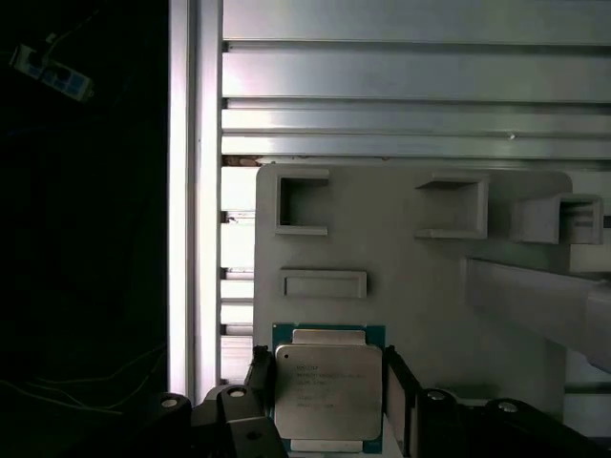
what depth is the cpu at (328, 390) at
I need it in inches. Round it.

~6 in

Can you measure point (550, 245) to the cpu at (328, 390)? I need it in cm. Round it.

~20 cm

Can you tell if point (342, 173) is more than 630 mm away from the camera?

No

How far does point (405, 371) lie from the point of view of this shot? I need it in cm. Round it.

~13 cm

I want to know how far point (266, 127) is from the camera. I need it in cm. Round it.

~27 cm

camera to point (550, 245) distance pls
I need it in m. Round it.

~0.26 m

